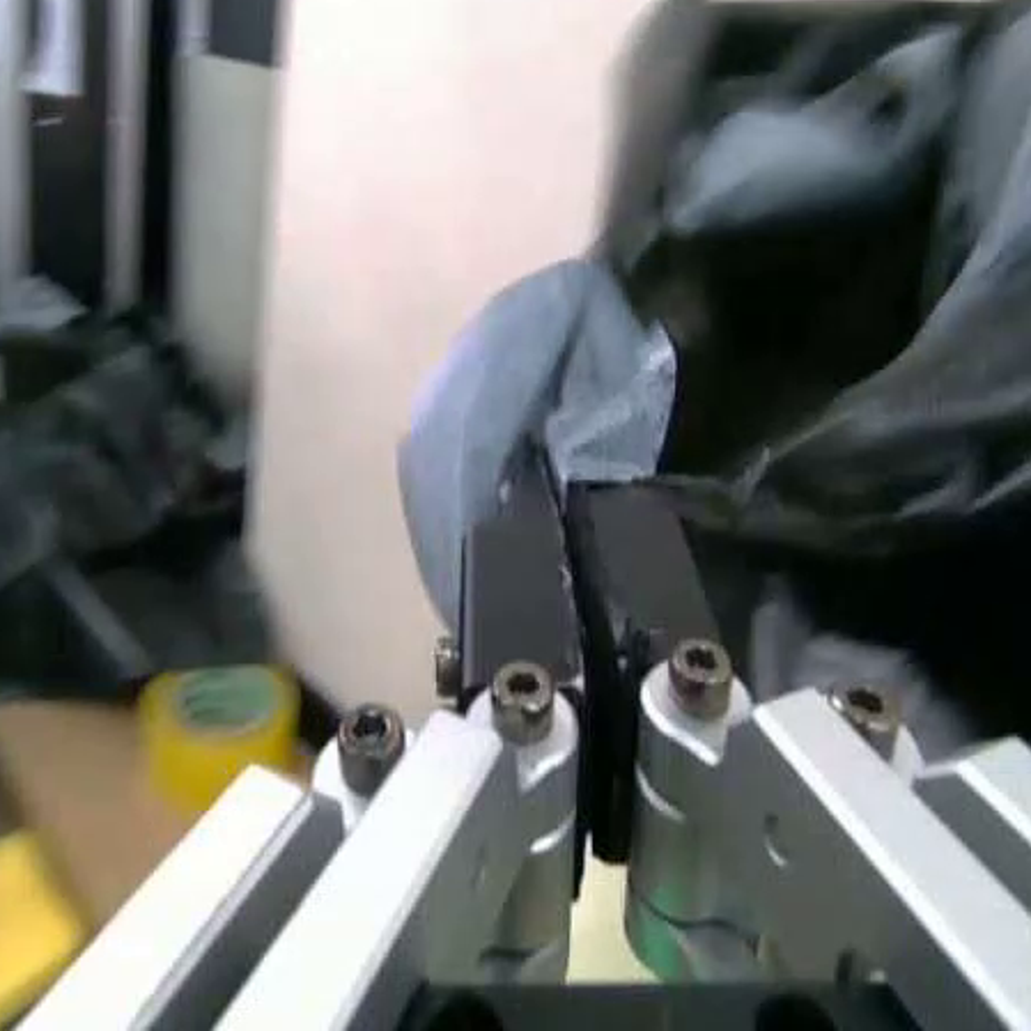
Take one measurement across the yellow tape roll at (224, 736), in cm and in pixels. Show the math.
True size ≈ 11.9 cm
Edge pixels: (145, 747), (295, 728)
Apparent size = √((295 − 145)² + (747 − 728)²) = 151 px
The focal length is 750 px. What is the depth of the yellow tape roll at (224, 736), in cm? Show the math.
Distance = focal length × true size ÷ apparent size = 750 × 11.9 ÷ 151 = 59.1 cm
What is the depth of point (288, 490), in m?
0.765
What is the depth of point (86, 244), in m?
1.036
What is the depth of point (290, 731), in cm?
63.9
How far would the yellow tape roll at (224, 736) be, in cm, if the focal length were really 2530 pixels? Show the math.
Distance = focal length × true size ÷ apparent size = 2530 × 11.9 ÷ 151 = 199.4 cm
